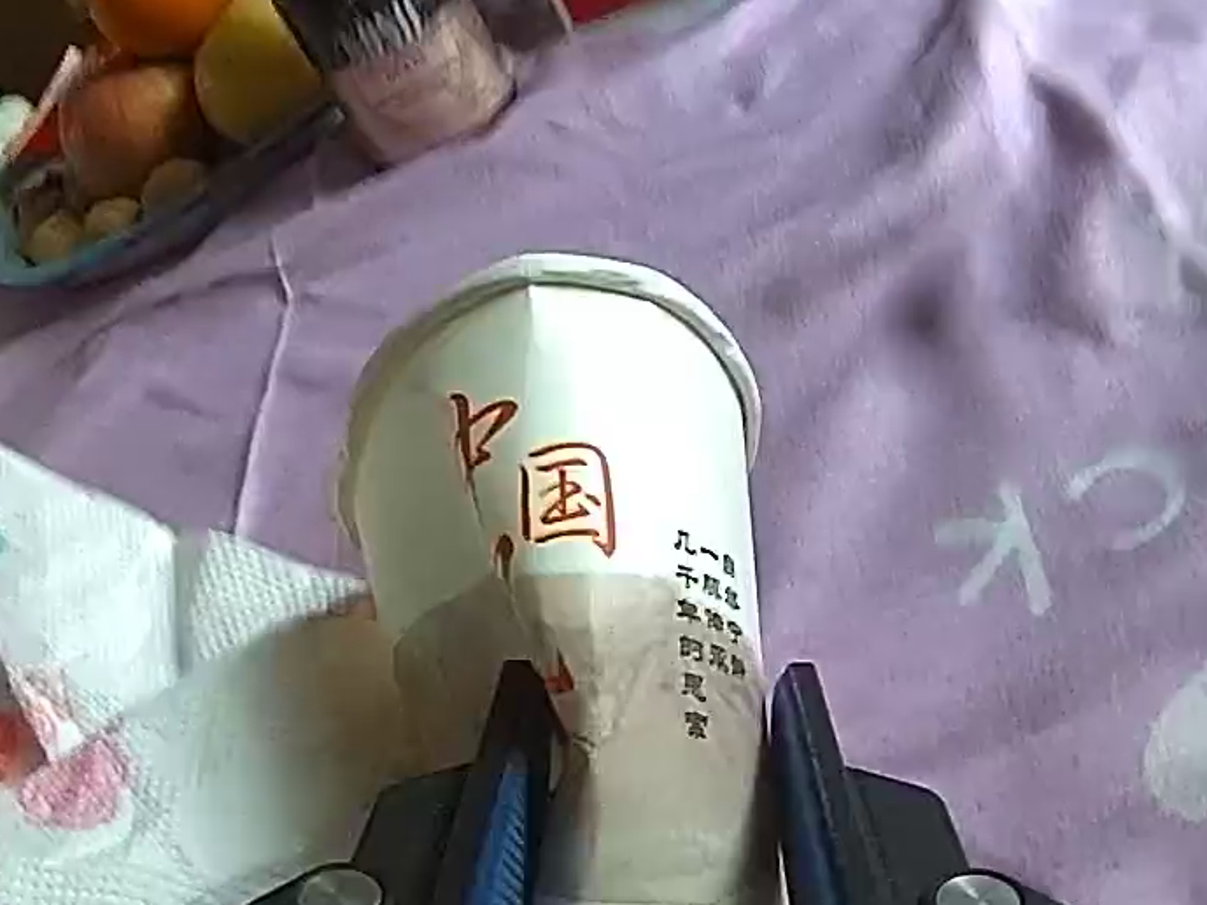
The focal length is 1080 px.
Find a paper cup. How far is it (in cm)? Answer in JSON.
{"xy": [554, 429], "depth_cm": 12.2}
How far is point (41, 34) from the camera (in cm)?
196.9
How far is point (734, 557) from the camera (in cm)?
12.8
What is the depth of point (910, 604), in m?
0.173
